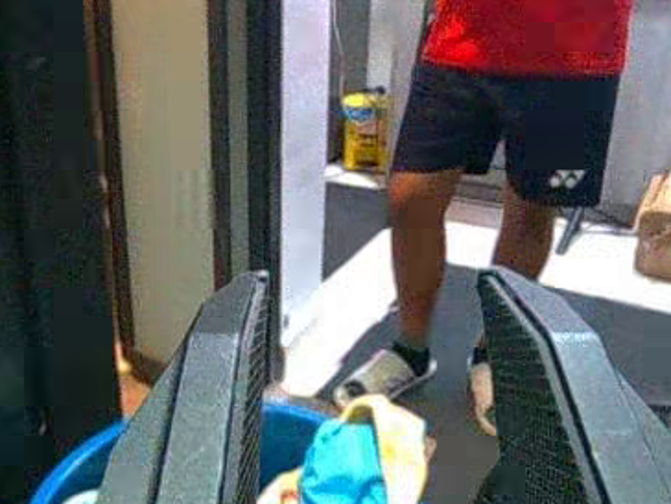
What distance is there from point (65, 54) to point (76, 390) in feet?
1.085

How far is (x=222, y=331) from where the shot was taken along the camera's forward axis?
91 millimetres

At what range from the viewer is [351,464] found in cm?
66.4

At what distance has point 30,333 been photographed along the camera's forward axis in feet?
2.181

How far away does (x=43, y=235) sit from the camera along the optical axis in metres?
0.654

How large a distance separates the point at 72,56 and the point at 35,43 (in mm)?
48

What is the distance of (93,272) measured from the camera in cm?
73.2

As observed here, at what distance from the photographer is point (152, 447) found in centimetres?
7.7

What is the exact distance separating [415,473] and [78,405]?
1.120ft

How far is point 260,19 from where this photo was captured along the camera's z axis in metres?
1.355

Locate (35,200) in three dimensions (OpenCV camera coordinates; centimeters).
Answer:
(-26.0, -4.5, 63.4)

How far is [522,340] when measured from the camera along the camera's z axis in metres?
0.097

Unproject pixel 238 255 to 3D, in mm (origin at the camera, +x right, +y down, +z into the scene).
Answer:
(-200, 6, 1528)

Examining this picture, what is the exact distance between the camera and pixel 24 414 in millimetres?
684

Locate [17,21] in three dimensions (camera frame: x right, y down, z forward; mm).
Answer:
(-253, -183, 570)

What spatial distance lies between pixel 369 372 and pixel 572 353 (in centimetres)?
157.0
